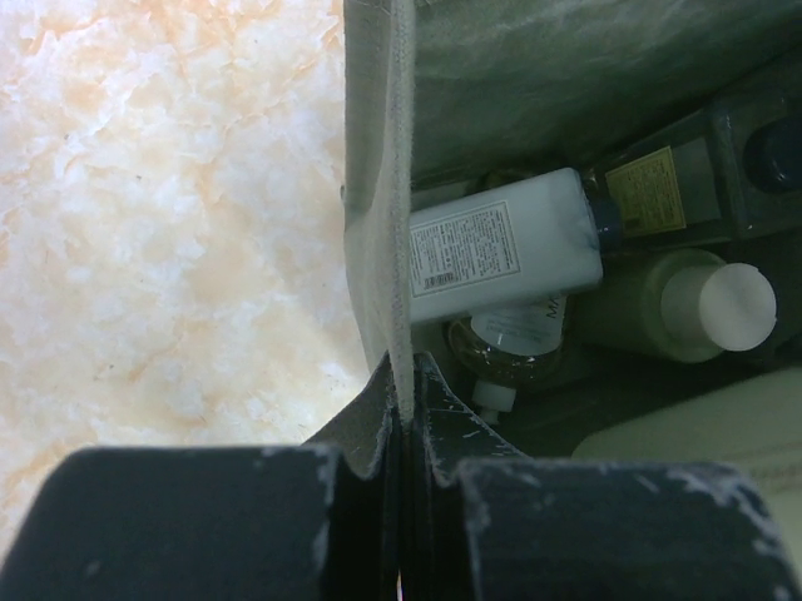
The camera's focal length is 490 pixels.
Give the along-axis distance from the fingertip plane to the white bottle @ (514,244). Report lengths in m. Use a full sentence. The approach-axis offset between the TCP and the white bottle @ (514,244) is 0.14 m.
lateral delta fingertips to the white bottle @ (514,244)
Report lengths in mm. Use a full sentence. The lateral move that lines the hand up with the white bottle @ (514,244) is 63 mm right.
